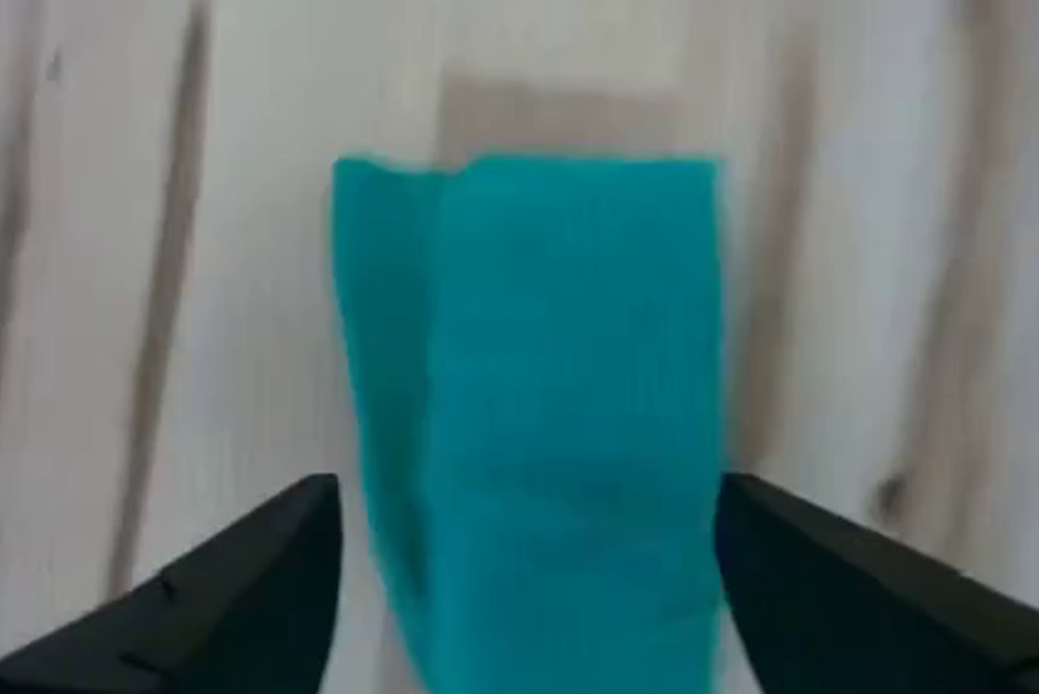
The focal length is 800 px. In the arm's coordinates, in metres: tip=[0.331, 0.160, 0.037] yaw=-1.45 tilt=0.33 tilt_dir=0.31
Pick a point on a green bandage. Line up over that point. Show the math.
Green bandage: at (537, 364)
Where the gripper would land: (539, 517)
Gap right in the picture ≈ 0.000 m
Gap up in the picture ≈ 0.021 m
Picture right, in the arm's axes = (cos(yaw), sin(yaw)) = (cos(-1.45), sin(-1.45)) = (0.121, -0.993)
Picture up, in the arm's axes = (-sin(yaw), cos(yaw)) = (0.993, 0.121)
Move = gap right × picture right + gap up × picture up = 0.000 × (0.121, -0.993) + 0.021 × (0.993, 0.121) = (0.021, 0.003) m
Target = tip + move = (0.331, 0.160) + (0.021, 0.003) = (0.352, 0.163) m
Length of the move = √(0.021² + 0.003²) = 0.021 m
Lined up to begin with (within 0.02 m)? 0.021 ≥ 0.02, so no
